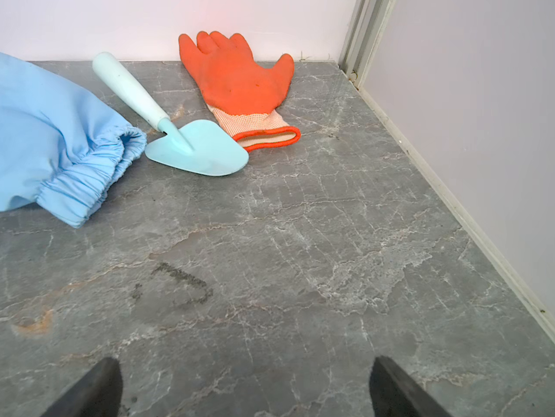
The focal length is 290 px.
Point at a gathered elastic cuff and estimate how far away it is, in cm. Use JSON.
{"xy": [74, 194], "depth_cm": 19.1}
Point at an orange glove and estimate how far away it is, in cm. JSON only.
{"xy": [245, 89], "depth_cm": 30.4}
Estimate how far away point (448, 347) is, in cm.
17.8
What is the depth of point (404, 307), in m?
0.192
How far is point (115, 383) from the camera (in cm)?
9.6
